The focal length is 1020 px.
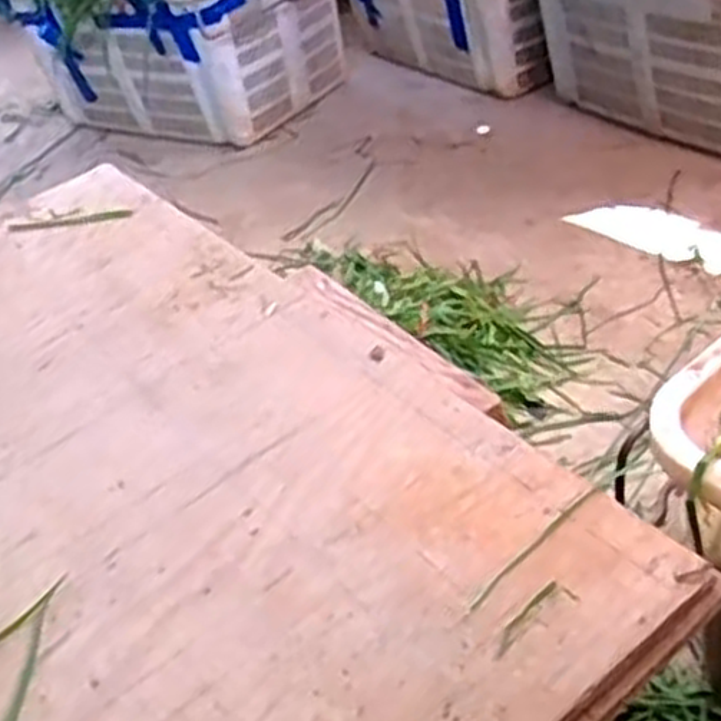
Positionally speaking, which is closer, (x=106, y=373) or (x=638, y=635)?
(x=638, y=635)

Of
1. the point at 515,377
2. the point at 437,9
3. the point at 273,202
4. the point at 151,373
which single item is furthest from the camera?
the point at 437,9

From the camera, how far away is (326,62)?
219.7cm

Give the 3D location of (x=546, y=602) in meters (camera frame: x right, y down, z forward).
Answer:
(0.113, 0.145, 0.615)

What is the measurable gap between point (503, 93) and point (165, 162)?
2.352 feet

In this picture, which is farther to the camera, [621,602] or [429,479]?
[429,479]

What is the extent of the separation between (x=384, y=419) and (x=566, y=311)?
748 mm

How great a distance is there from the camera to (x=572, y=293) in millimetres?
1498

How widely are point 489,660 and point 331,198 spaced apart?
129.2cm

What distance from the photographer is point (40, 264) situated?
107.2cm

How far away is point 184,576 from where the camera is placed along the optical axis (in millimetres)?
704

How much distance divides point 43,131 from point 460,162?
104.9 cm

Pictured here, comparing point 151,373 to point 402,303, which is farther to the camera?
point 402,303

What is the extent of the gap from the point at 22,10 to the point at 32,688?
1827 millimetres

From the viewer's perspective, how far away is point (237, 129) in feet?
6.877

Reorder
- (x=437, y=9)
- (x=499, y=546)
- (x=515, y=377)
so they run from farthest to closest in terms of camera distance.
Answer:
(x=437, y=9) → (x=515, y=377) → (x=499, y=546)

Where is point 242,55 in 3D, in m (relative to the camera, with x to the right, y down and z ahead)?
(-0.229, -0.601, 2.008)

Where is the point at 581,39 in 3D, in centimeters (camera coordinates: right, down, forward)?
(40.3, -58.7, 180.3)

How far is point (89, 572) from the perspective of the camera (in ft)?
2.387

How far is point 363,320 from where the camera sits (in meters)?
1.140

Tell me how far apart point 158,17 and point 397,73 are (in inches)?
21.38

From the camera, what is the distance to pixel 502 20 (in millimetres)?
1944

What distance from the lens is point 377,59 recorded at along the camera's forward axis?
7.663 ft
